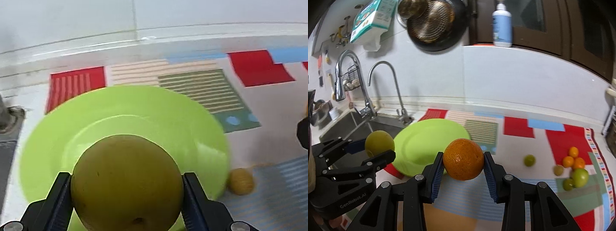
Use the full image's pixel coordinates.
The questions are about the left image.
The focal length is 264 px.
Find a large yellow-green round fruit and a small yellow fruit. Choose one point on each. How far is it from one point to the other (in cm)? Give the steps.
Large yellow-green round fruit: at (127, 189), depth ≈ 9.4 cm
Small yellow fruit: at (242, 181), depth ≈ 22.3 cm
Gap in the image plane ≈ 11.4 cm
Depth gap = 22.3 - 9.4 = 12.9 cm
Straight-line distance = √(gap in the image plane² + depth gap²) = √(11.4² + 12.9²) = 17.2 cm
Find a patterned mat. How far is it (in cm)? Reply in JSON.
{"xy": [301, 206], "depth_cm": 20.9}
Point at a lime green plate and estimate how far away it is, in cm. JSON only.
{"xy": [52, 133], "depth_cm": 30.4}
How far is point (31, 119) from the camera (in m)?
0.36
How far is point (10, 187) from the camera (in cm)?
26.4
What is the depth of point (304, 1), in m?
0.39
